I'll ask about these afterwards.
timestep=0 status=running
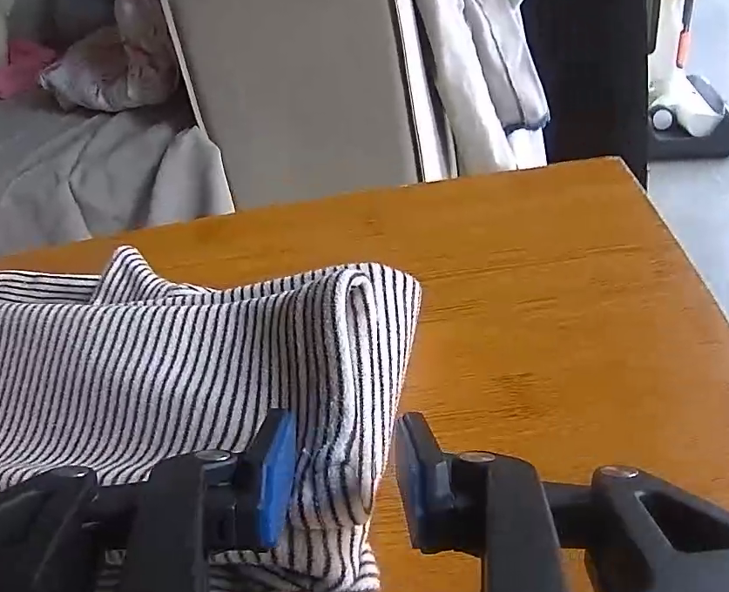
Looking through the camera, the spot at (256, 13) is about 59.7 centimeters away.
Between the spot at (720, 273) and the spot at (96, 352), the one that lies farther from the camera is the spot at (720, 273).
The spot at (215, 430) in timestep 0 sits 18.9 centimeters from the camera.
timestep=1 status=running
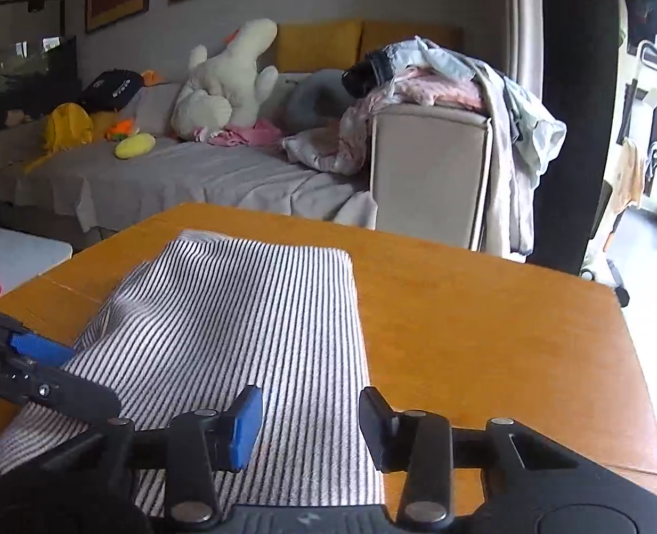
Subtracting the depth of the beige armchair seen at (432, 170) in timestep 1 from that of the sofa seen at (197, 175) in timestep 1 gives 30.0 centimeters.
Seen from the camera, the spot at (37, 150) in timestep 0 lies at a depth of 79.3 centimeters.
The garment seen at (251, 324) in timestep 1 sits 23.9 centimeters from the camera.
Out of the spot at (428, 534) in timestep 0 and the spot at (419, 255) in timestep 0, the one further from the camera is the spot at (419, 255) in timestep 0.
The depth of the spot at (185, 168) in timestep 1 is 115.1 centimeters.
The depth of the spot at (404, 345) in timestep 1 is 27.7 centimeters.
